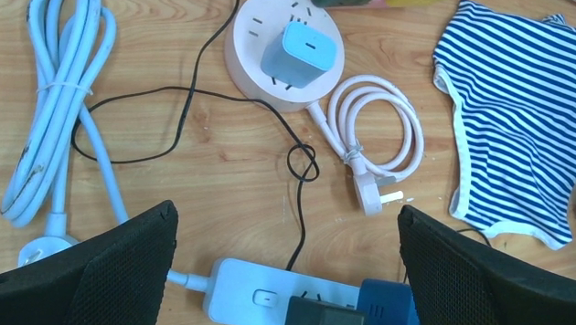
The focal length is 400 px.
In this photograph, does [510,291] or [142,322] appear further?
[142,322]

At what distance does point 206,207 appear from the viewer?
11.95 inches

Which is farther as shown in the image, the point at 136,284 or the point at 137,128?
the point at 137,128

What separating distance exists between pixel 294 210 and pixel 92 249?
24.4 centimetres

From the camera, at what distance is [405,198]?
0.38 metres

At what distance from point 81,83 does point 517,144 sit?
42.3 cm

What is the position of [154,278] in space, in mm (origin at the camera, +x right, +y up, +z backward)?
(-42, -36, -123)

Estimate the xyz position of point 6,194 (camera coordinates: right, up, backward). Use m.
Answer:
(-0.168, -0.019, -0.232)

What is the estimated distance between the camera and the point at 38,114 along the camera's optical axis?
24.0cm

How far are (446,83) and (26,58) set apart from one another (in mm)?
372

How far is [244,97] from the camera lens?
33.1 centimetres

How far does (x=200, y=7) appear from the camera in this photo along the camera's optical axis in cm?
33.0

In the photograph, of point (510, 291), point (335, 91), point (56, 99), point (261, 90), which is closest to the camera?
point (510, 291)

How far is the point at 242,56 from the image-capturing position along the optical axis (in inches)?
12.02

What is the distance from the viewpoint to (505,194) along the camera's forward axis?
1.396 ft

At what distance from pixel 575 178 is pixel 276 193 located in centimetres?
37.6

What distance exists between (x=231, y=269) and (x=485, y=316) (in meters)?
0.21

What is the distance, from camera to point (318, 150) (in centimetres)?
35.2

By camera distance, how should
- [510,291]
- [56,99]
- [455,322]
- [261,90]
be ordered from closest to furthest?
[510,291] → [455,322] → [56,99] → [261,90]

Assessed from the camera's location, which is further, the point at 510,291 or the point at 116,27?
the point at 116,27

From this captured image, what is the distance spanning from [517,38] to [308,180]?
31.1 centimetres

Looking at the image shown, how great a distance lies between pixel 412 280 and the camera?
0.421ft

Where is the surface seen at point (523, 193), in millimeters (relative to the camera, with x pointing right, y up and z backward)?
(255, -33, -426)
